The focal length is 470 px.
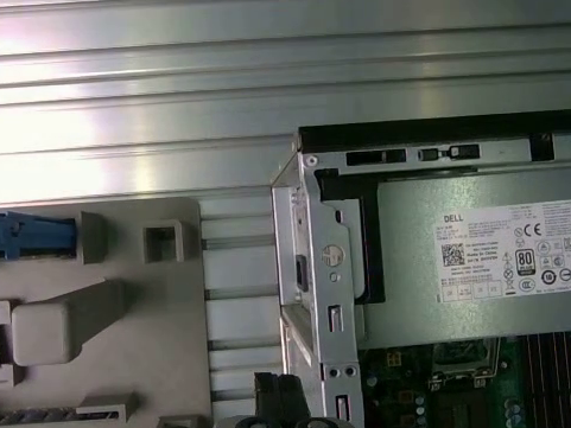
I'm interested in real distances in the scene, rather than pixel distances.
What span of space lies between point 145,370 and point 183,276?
78mm

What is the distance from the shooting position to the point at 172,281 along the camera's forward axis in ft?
1.18

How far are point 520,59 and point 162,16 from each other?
0.973 feet

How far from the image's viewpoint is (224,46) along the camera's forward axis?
0.38m

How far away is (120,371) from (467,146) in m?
0.29

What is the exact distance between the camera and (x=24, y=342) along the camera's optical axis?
0.21 meters

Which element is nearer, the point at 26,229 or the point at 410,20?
the point at 26,229

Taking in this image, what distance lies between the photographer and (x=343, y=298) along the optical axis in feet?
0.67

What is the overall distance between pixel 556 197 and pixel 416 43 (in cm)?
21.1

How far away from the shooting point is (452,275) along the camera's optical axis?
22.3cm

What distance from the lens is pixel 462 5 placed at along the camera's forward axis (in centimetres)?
39.7

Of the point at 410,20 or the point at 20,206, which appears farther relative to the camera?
the point at 410,20

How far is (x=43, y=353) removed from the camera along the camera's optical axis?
0.21m

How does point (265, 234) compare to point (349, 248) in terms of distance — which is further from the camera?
point (265, 234)

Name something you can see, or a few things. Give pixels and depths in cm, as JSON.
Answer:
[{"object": "disk", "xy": [19, 235], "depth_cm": 23.6}, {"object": "grey power-supply box", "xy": [500, 255], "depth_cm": 22.6}]

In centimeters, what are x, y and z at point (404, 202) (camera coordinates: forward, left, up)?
(22.1, -5.4, 0.5)

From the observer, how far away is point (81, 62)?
0.36 meters

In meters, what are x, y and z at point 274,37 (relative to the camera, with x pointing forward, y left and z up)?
(0.380, 0.009, 0.143)
